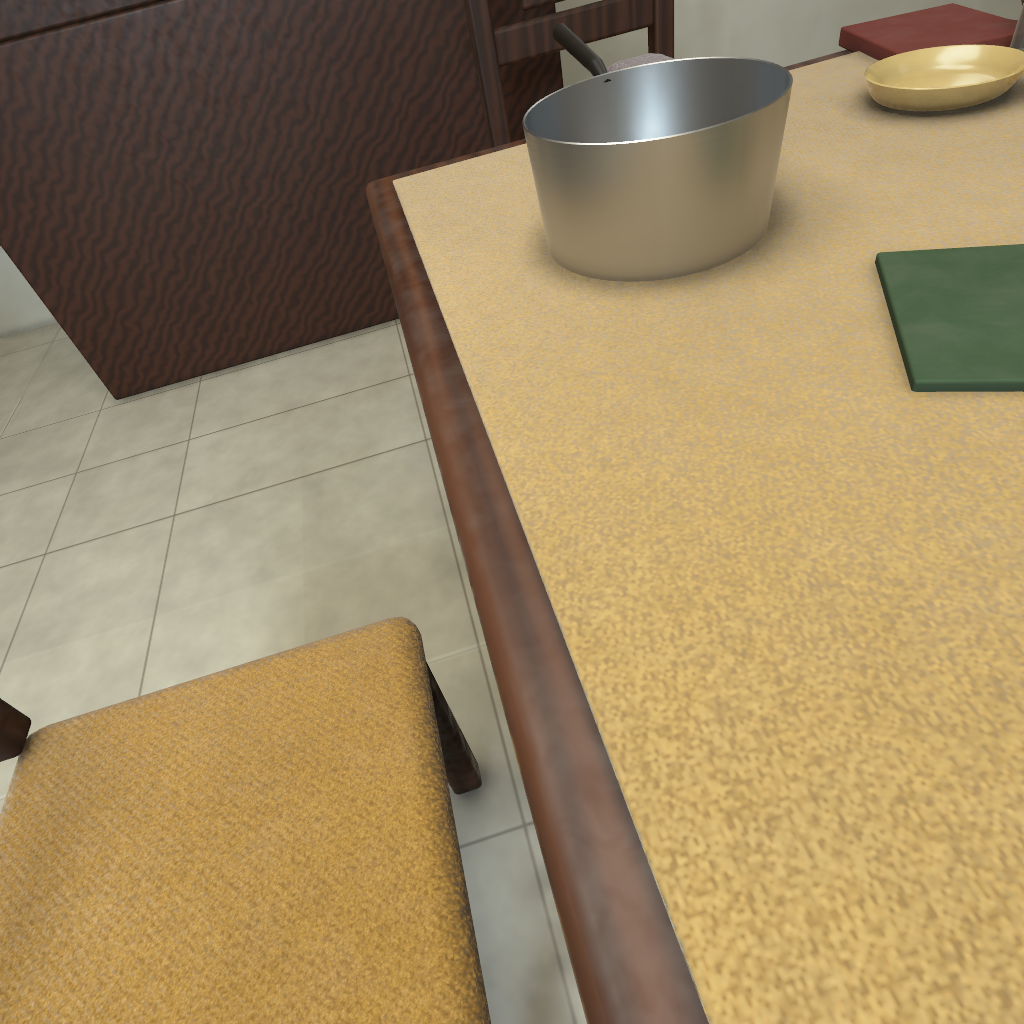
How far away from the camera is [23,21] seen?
5.539 ft

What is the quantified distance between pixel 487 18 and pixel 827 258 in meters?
1.38

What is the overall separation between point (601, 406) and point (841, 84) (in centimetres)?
88.6

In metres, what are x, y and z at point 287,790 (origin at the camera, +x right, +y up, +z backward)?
(-0.249, -0.309, -0.717)

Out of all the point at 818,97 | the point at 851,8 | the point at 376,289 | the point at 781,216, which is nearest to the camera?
the point at 781,216

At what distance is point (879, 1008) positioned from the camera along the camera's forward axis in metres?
0.26

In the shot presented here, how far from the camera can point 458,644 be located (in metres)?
1.39

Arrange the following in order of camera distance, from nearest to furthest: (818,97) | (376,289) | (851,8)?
(818,97) → (376,289) → (851,8)

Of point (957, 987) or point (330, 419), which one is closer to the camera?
point (957, 987)

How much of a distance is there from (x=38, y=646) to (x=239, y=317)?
1278mm

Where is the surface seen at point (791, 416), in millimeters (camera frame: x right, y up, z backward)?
(222, 76, -512)

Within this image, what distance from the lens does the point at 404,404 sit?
2.07 meters

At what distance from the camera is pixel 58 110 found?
1.82 meters

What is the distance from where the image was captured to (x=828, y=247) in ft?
2.25

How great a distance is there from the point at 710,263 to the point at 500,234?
0.30 m

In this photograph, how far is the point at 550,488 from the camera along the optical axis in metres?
0.50

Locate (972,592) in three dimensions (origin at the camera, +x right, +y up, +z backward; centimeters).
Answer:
(27.0, -4.7, -37.8)

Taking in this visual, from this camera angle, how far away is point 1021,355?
1.638 feet

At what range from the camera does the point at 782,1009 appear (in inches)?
10.39

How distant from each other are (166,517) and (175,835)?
137.9cm

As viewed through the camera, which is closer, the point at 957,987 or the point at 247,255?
the point at 957,987

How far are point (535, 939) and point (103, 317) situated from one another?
230.9cm

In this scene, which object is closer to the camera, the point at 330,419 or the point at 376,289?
the point at 330,419
